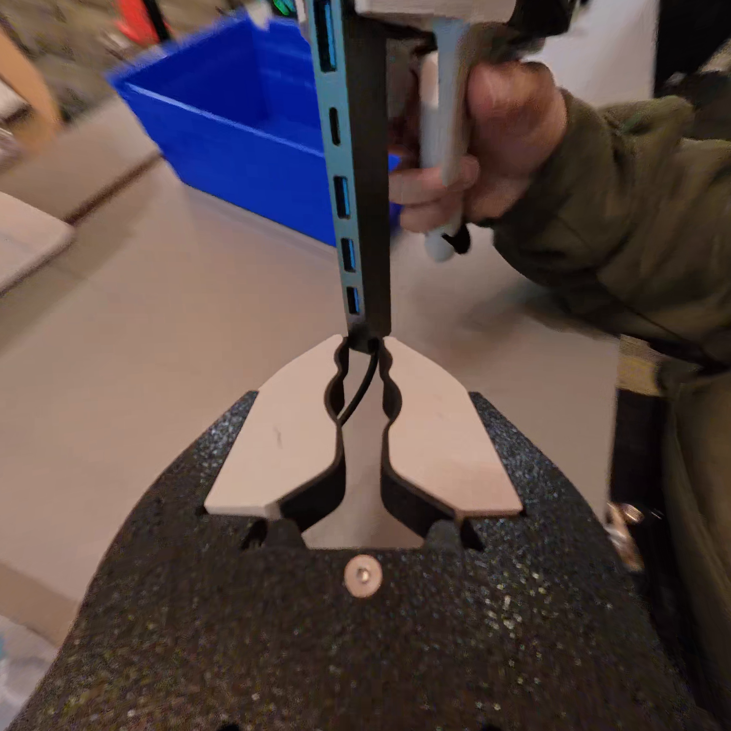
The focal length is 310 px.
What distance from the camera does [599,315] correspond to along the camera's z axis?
0.281m

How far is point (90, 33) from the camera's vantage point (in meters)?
2.384

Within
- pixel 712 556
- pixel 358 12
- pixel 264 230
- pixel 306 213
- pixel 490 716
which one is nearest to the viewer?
pixel 490 716

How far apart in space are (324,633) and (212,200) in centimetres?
44.9

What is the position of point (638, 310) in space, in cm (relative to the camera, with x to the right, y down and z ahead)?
(23.7, -4.7, 26.6)

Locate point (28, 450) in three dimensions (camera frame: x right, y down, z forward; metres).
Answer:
(-0.260, 0.066, 0.237)

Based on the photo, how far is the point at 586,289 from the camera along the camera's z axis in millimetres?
265

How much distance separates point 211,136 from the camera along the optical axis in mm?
287

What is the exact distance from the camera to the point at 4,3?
2.648 meters

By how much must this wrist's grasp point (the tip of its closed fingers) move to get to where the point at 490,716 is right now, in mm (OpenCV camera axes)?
(15, 53, -106)

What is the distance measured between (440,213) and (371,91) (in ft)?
0.303

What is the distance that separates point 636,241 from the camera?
22.6 cm

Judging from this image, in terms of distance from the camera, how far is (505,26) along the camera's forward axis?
10.2 cm

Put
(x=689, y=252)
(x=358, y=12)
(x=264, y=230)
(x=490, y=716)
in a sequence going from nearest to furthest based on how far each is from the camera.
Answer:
(x=490, y=716) < (x=358, y=12) < (x=689, y=252) < (x=264, y=230)

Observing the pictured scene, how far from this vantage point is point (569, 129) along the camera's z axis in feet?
0.572

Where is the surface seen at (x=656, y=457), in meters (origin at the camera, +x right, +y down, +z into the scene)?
(0.241, 0.076, 0.254)

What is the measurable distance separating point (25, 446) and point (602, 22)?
111.3cm

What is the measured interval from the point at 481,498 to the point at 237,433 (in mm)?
60

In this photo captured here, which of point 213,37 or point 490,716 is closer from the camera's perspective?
point 490,716

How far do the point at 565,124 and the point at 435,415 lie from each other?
190 millimetres

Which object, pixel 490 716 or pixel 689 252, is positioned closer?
pixel 490 716

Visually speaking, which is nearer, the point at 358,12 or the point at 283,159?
the point at 358,12

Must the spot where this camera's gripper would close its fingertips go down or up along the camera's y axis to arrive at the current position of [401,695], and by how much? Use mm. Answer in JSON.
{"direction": "down", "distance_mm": 51}

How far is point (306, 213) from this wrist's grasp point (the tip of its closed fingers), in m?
0.231

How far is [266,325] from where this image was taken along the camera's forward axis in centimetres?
29.1

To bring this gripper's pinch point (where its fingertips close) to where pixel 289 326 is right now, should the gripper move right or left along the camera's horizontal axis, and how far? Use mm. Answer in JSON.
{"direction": "left", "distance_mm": 72}

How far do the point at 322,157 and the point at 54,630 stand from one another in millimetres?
364
